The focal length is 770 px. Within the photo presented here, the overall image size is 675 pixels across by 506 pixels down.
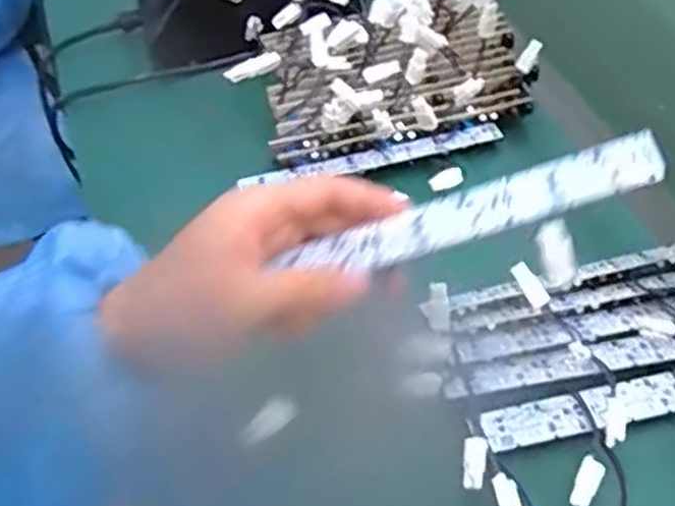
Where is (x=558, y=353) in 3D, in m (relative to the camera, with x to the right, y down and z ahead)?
(0.128, 0.058, 0.435)

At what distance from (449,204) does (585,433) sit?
6.09 inches

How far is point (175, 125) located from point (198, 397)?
1.213 ft

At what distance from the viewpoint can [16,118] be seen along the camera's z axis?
1.048 metres

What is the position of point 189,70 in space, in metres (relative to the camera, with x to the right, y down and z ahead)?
(-0.123, -0.156, 0.665)

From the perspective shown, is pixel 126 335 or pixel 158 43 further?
pixel 158 43

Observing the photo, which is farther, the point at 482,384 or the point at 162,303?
the point at 482,384

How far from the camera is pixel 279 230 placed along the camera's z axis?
374 millimetres

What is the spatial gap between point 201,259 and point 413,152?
9.32 inches

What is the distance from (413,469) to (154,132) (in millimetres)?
428

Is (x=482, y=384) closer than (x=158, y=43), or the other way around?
(x=482, y=384)

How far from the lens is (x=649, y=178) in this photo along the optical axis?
31.0 centimetres

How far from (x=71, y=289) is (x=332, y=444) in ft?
0.500

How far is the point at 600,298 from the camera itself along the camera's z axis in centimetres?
45.3

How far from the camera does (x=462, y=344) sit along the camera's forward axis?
0.444m

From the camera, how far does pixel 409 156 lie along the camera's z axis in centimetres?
55.2

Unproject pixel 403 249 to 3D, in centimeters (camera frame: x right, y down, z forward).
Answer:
(3.1, -0.2, 35.3)

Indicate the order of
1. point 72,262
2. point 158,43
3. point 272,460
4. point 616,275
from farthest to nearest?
1. point 158,43
2. point 616,275
3. point 272,460
4. point 72,262

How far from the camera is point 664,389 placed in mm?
415

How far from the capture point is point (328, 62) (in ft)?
1.837

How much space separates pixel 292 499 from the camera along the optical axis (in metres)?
0.411

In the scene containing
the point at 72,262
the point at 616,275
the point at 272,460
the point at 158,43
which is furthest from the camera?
the point at 158,43

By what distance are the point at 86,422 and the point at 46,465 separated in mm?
29
